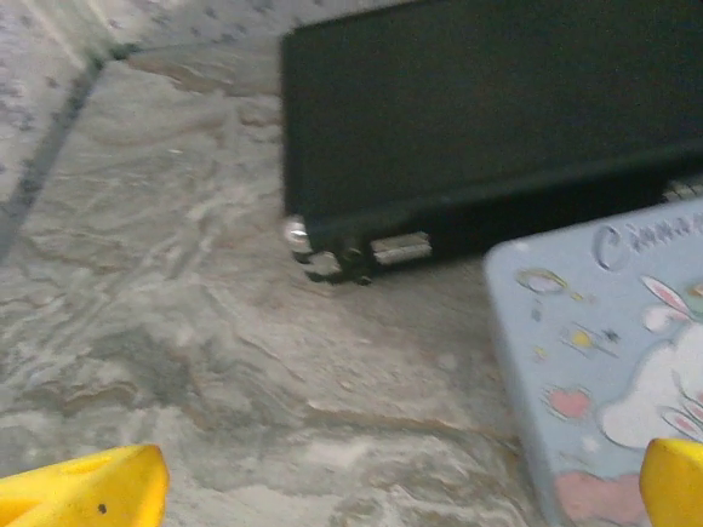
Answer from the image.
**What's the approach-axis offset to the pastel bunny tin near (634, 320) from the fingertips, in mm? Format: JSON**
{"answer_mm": 105}

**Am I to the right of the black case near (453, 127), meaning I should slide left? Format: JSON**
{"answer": false}

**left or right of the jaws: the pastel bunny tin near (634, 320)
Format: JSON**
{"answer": "right"}

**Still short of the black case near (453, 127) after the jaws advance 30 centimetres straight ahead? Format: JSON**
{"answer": false}

